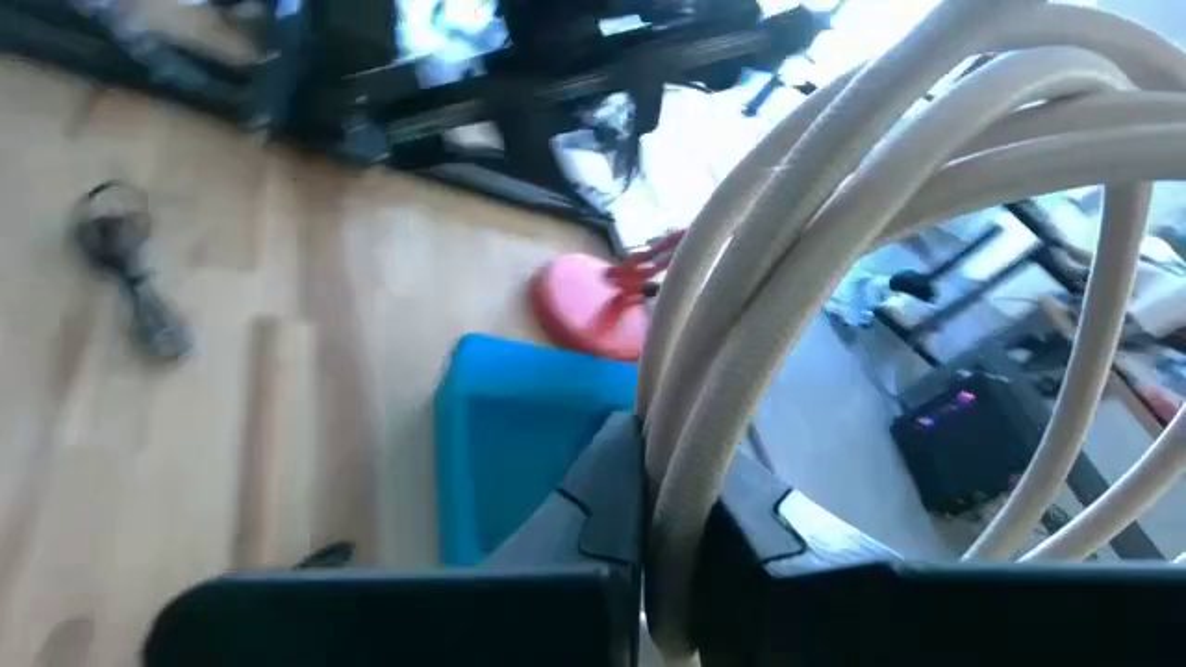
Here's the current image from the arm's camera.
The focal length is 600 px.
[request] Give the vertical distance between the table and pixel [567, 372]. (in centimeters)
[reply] 5.7
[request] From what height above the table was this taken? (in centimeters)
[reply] 40.8
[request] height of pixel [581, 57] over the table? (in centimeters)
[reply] 31.8
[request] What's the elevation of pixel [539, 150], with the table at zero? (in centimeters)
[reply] 27.8
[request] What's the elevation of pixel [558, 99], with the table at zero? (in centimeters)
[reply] 30.0
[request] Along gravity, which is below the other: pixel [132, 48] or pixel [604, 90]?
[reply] pixel [132, 48]
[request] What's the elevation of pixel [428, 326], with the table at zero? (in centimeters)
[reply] 0.0
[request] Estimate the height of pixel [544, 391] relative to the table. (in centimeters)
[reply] 2.8
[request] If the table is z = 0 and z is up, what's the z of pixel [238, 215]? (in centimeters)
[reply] 0.0
